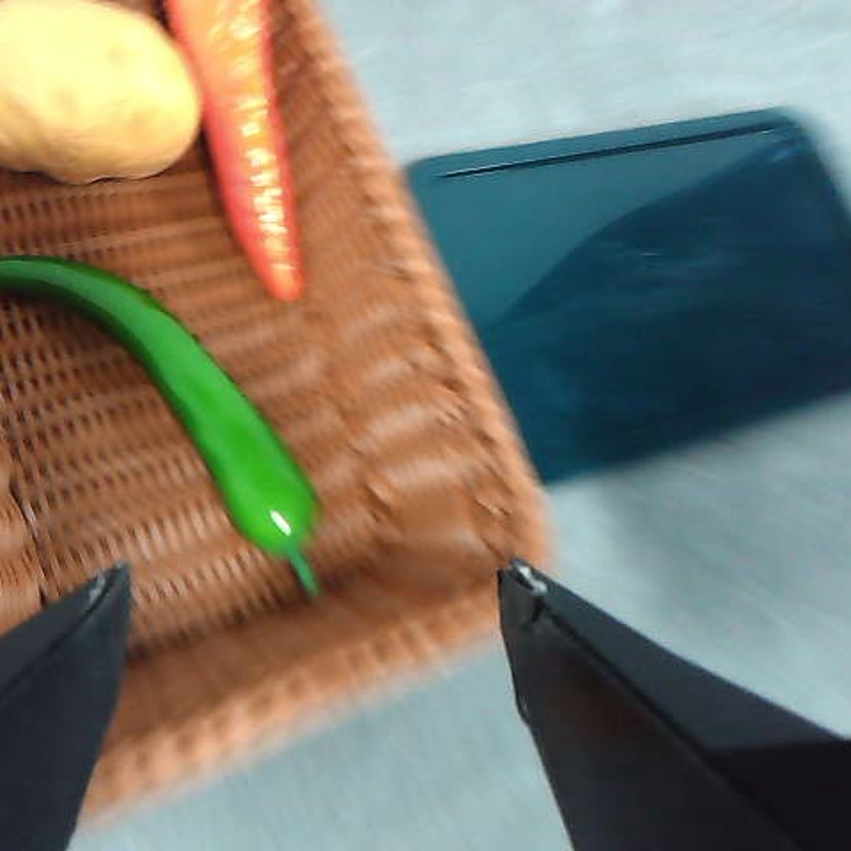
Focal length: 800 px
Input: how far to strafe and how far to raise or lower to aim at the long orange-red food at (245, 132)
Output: 28 millimeters left, 69 millimeters up
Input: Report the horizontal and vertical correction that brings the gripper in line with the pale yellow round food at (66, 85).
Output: 88 millimeters left, 84 millimeters up
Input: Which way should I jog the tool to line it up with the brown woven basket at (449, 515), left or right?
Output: right
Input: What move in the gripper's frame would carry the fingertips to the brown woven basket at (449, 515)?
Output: 48 millimeters right, 61 millimeters down, 147 millimeters forward
